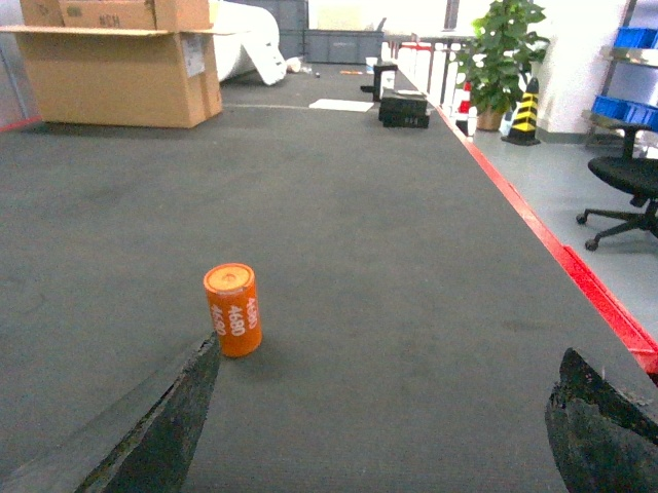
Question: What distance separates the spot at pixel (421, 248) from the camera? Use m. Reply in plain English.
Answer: The z-distance from the camera to the spot at pixel (421, 248) is 0.612 m.

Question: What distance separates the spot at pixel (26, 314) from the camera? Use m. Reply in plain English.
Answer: The z-distance from the camera to the spot at pixel (26, 314) is 0.456 m.

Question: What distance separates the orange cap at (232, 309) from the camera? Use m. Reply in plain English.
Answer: The z-distance from the camera to the orange cap at (232, 309) is 0.375 m.

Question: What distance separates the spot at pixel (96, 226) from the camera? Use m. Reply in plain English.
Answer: The z-distance from the camera to the spot at pixel (96, 226) is 0.648 m.

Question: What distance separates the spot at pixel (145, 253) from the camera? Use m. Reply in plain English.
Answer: The z-distance from the camera to the spot at pixel (145, 253) is 0.578 m.

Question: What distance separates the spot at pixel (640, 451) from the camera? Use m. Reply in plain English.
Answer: The z-distance from the camera to the spot at pixel (640, 451) is 0.072 m.

